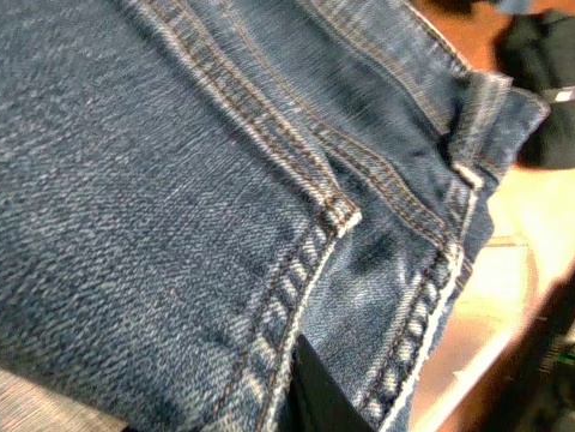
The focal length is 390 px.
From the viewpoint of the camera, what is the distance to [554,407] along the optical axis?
0.37 meters

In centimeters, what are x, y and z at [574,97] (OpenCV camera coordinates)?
(28.5, -11.8, 41.2)

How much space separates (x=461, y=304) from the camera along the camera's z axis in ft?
1.22

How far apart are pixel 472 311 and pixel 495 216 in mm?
96

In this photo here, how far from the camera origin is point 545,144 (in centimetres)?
40.8

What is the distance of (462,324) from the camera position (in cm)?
37.0

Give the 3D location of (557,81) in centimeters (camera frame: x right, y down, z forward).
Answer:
(26.5, -13.3, 40.5)

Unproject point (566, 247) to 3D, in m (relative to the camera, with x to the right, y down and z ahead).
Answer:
(0.298, 0.034, 0.443)

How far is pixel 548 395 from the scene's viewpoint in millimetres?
369

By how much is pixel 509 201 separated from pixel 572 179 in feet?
0.35

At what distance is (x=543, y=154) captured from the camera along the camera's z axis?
0.41 metres

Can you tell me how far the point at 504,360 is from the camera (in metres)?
0.39

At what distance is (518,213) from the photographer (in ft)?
1.36

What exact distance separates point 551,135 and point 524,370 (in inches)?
9.09

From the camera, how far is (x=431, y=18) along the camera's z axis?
0.38m
